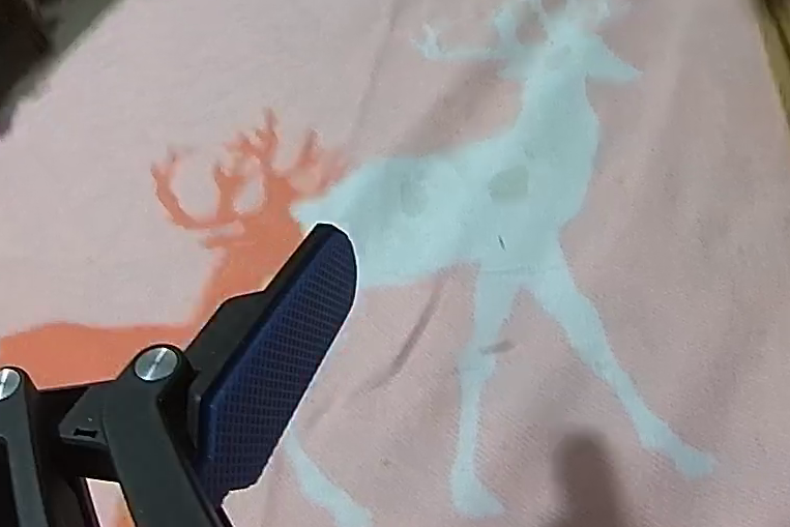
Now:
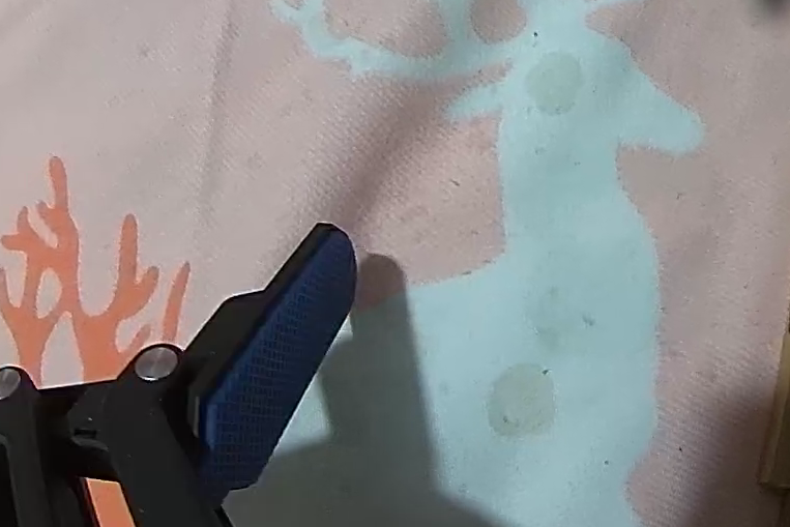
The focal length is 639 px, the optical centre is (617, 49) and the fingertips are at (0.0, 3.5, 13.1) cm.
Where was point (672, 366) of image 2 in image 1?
[600, 177]
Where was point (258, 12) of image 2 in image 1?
[400, 45]
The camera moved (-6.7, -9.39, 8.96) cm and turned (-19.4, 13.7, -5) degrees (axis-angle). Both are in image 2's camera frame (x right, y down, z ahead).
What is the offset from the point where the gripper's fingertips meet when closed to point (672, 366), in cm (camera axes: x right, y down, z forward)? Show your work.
Same point in image 1: (600, 177)
Lens distortion: significant, but it mostly cancels in the depth
Without the rotation = (600, 177) rotated by (19.4, -13.7, 5) degrees = (441, -51)
Shift in y = -51 - 366 = -417 px
Pixels from centre = -51 - 49 = -100 px
Depth = (focal length × move down - pixels from centre × move ahead) / shift = (639 × (-9.39) - (-100) × 8.96) / (-417) = (-6000.21 - (-896)) / (-417) = -5104.21 / (-417) = 12.2 cm
Right of the camera ≈ 1.2 cm
Down from the camera ≈ 6.7 cm
Offset = (right, down, depth) - fingertips = (1.2, 6.7, 12.2) - (0.0, 3.5, 13.1) = (1.2, 3.2, -0.9) cm
Between the fingers? no
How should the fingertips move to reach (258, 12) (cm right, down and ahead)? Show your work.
Same point in image 1: (400, 45)
Lens distortion: significant, but it mostly cancels in the depth
Without the rotation = (400, 45) rotated by (19.4, -13.7, 5) degrees = (197, -228)
Shift in y = -228 - 12 = -240 px
Pixels from centre = -228 - 49 = -277 px
Depth = (focal length × move down - pixels from centre × move ahead) / shift = (639 × (-9.39) - (-277) × 8.96) / (-240) = (-6000.21 - (-2481.92)) / (-240) = -3518.29 / (-240) = 14.7 cm
Right of the camera ≈ -9.3 cm
Down from the camera ≈ -1.0 cm
Offset = (right, down, depth) - fingertips = (-9.3, -1.0, 14.7) - (0.0, 3.5, 13.1) = (-9.3, -4.5, 1.6) cm
Between the fingers? no
